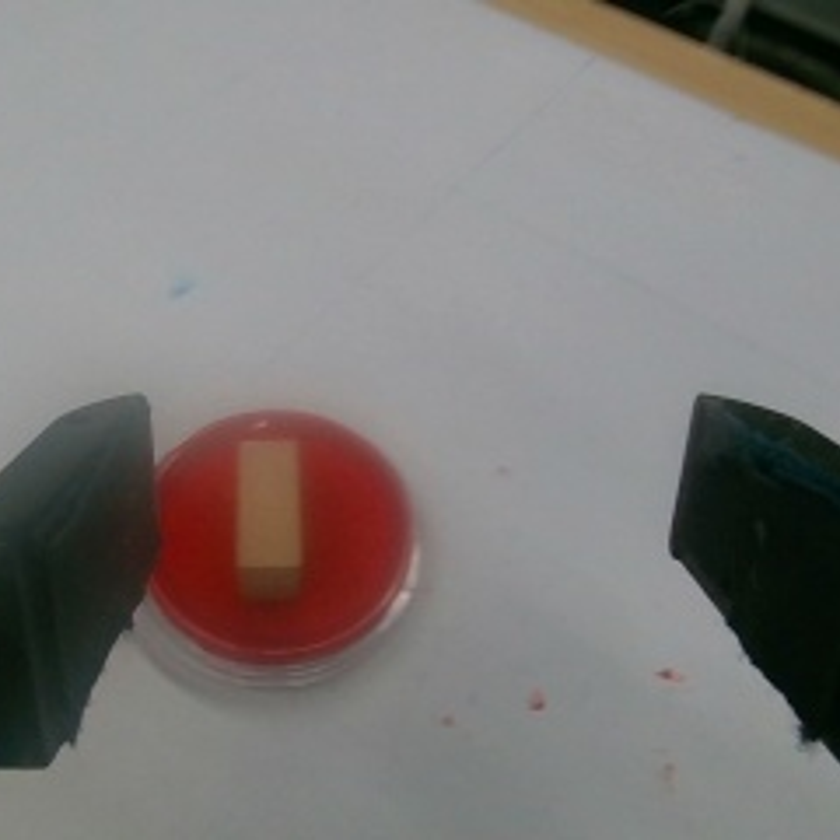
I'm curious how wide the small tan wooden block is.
Around 15mm, I'd say.
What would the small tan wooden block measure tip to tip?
Looks like 39mm.
